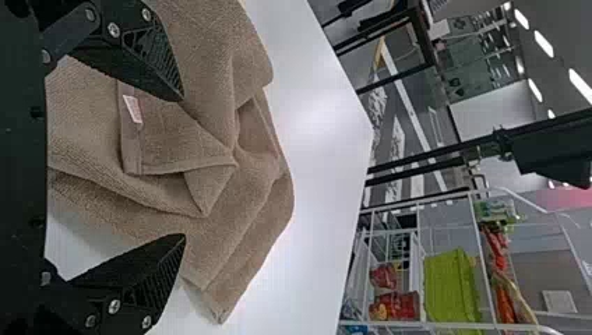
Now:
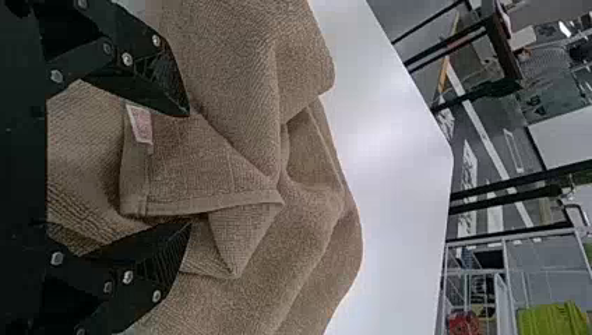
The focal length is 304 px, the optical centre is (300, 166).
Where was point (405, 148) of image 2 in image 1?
[332, 125]
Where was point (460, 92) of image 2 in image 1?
[392, 72]
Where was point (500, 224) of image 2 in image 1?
[421, 190]
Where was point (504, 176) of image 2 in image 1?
[426, 149]
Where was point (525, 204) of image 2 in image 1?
[442, 172]
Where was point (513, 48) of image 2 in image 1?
[431, 37]
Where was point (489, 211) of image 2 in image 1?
[412, 179]
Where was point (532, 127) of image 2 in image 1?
[453, 106]
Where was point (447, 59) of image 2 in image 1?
[382, 39]
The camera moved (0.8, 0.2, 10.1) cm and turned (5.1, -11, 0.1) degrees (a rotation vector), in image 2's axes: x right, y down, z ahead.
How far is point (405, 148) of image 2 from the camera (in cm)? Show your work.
Same point in image 1: (332, 125)
Lens distortion: small
Without the rotation = (332, 125) rotated by (-5.1, 11, -0.1) degrees = (392, 151)
Disparity in x = 392 - 405 = -13 px
Pixels from centre = 392 - 300 = 92 px
Depth = (focal length * move right - pixels from centre * move ahead) / disparity = (304 * 0.8 - 92 * 10.1) / (-13) = (243.2 - 929.2) / (-13) = -686 / (-13) = 52.8 cm
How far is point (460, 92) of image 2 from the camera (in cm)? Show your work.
Same point in image 1: (392, 72)
Lens distortion: small
Without the rotation = (392, 72) rotated by (-5.1, 11, -0.1) degrees = (457, 94)
Disparity in x = 457 - 460 = -3 px, too small to triangulate
Depth by eye ~ 482.0 cm
